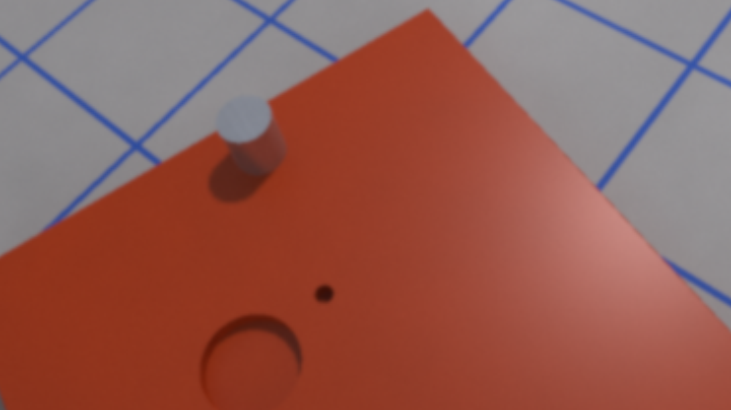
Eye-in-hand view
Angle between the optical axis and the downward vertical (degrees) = 28
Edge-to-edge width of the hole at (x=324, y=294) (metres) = 0.005
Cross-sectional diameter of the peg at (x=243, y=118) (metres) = 0.013
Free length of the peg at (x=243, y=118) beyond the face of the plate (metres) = 0.016
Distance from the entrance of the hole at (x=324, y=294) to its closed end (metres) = 0.004
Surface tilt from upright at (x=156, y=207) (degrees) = 90
